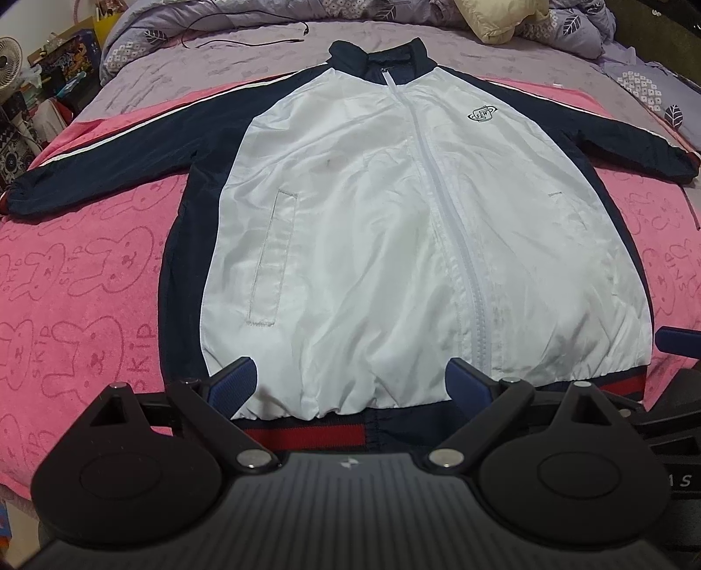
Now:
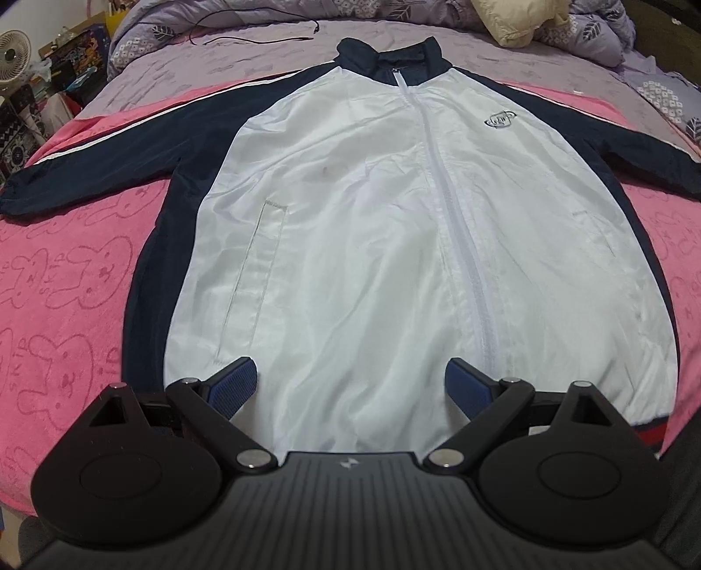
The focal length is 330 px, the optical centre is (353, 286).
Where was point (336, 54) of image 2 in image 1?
[328, 56]
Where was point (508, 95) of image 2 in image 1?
[490, 91]
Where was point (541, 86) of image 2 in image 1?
[522, 81]
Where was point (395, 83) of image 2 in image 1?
[385, 83]
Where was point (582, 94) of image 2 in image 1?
[561, 87]
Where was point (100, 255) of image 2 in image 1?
[120, 245]
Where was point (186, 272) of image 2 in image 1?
[213, 251]
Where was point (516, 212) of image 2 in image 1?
[497, 194]
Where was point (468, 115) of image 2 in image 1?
[453, 111]
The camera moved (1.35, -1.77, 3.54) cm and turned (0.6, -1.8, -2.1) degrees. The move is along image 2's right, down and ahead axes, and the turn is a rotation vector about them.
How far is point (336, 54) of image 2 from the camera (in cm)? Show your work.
Match in image 1: (328, 56)
Lens distortion: too large to triangulate
Depth: about 51.7 cm
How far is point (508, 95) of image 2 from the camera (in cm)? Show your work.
Match in image 1: (490, 91)
Lens distortion: too large to triangulate
Depth: about 38.5 cm
